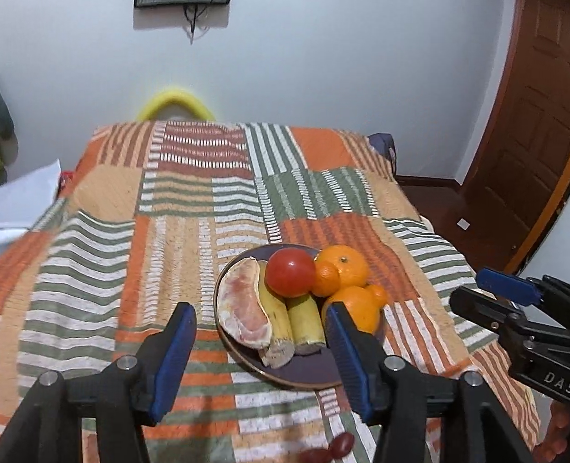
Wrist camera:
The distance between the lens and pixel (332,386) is 9.5 in.
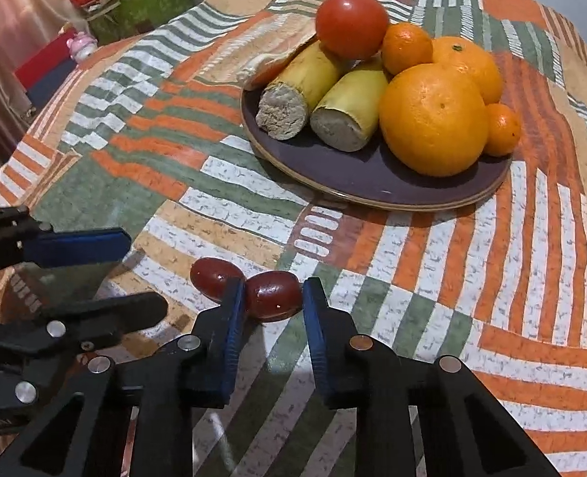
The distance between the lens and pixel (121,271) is 5.8 in.
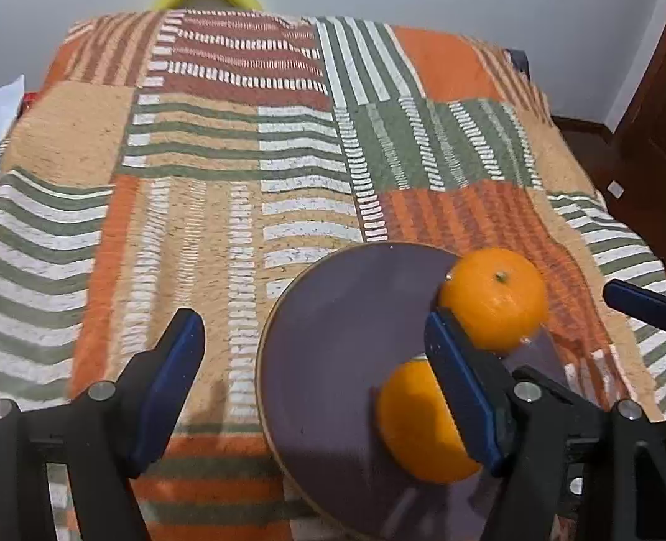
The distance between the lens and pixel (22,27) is 28.8 in.
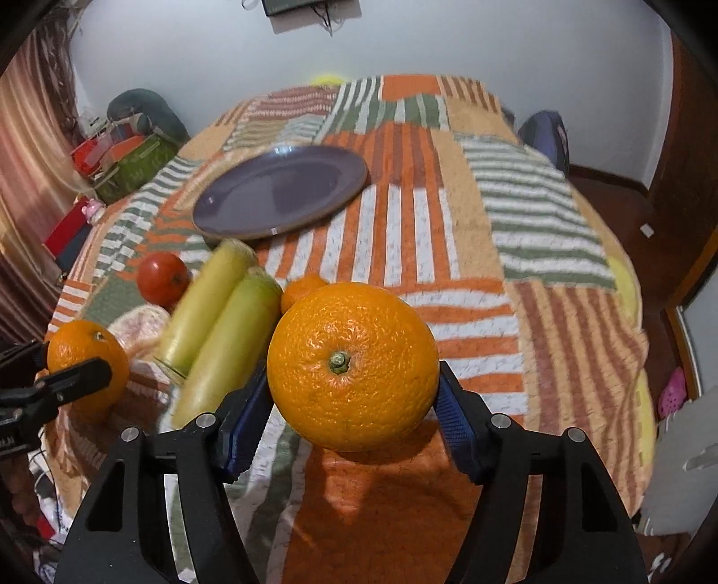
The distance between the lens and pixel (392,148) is 12.1 in.
